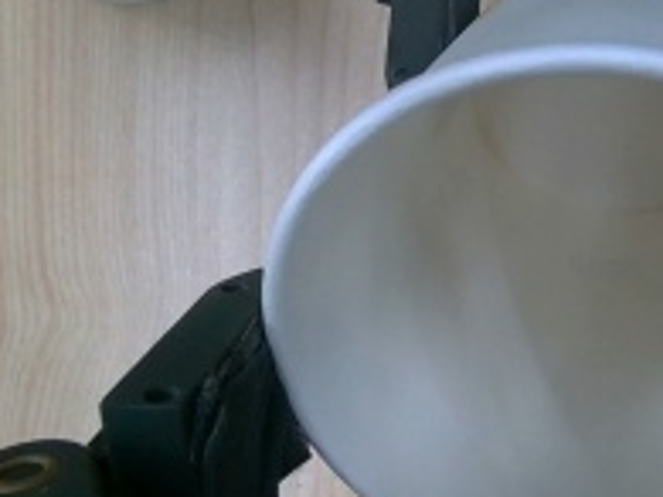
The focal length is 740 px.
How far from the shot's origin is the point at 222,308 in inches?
3.60

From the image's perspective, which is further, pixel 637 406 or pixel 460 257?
pixel 460 257

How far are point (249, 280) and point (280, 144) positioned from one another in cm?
13.4

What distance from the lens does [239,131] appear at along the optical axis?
0.751 feet

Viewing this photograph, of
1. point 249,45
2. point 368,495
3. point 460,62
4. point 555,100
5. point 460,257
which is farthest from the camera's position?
point 249,45

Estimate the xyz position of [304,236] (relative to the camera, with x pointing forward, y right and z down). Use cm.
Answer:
(8.0, -0.2, -0.1)

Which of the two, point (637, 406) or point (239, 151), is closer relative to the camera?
point (637, 406)

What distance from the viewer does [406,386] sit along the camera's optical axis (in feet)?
0.315

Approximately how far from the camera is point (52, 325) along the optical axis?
0.243m

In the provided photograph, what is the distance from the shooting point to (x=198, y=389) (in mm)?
75

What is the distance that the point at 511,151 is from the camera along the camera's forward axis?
0.159 meters

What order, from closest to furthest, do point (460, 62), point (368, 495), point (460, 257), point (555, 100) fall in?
point (460, 62), point (368, 495), point (460, 257), point (555, 100)

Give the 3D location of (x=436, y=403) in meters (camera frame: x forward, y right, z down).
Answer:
(0.097, 0.014, 0.021)

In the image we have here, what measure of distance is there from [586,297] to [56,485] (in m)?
0.089

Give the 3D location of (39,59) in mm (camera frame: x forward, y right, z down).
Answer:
(236, -81, -53)

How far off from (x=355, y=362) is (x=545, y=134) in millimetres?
85

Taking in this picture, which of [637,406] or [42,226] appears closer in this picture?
[637,406]

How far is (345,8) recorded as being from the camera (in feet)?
0.726

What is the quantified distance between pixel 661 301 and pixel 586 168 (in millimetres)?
45

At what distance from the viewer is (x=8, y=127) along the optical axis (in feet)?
0.786

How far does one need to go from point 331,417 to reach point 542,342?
0.141ft

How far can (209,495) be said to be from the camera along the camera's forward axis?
0.243ft
